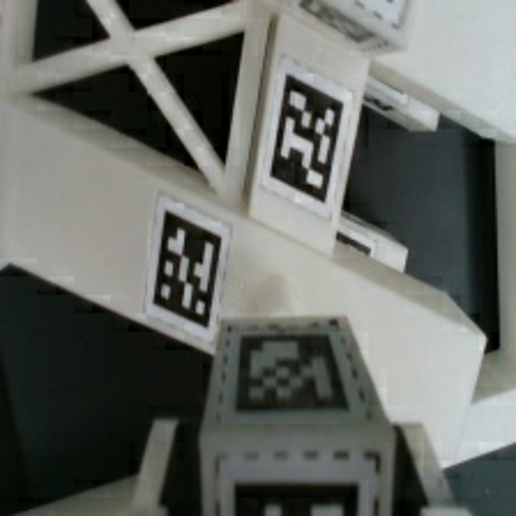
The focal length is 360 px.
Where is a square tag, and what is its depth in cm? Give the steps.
Location: (190, 247)
Edge pixels: (152, 265), (225, 275)
Apparent size = √((225 - 152)² + (275 - 265)²) = 74 px
Real size ≈ 2.7 cm
Depth = focal length · real size / apparent size = 360 · 2.7 / 74 = 13.1 cm
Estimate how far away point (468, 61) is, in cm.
12.7
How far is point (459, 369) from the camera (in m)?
0.14
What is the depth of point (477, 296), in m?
0.24
